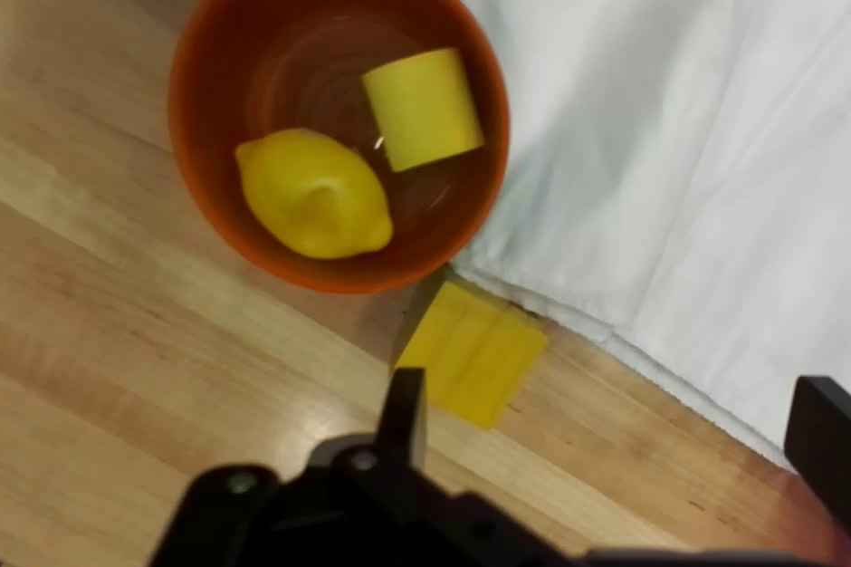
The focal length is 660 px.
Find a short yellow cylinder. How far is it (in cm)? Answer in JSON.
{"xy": [425, 110], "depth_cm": 23.1}
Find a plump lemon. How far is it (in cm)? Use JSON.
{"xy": [319, 195], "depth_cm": 23.3}
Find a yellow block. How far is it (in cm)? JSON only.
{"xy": [476, 355], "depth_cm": 27.5}
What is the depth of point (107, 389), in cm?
32.0
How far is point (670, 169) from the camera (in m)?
0.283
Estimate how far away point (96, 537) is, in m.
0.342
